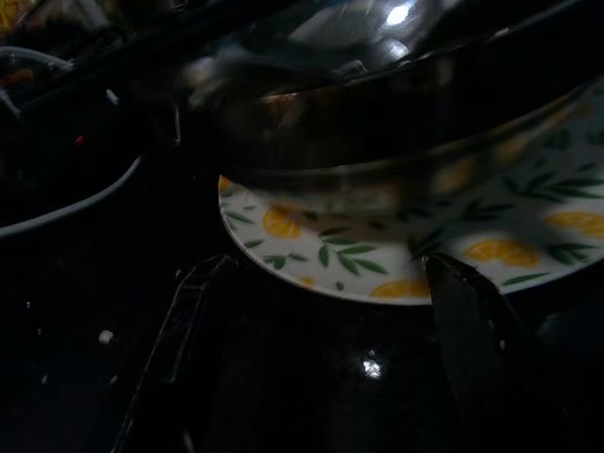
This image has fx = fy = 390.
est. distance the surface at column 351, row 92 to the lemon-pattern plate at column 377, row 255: 69 mm
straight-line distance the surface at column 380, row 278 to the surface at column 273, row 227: 60 mm
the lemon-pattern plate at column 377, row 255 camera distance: 147 mm
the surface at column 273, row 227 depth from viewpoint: 174 mm
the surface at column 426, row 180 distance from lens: 120 mm
